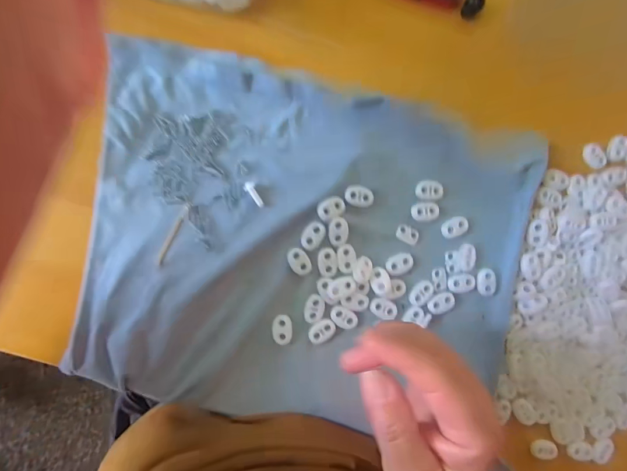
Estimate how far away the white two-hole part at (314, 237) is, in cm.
26.7
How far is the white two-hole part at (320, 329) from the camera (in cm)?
26.8
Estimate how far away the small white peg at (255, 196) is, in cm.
26.5
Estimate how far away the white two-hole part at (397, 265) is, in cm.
27.4
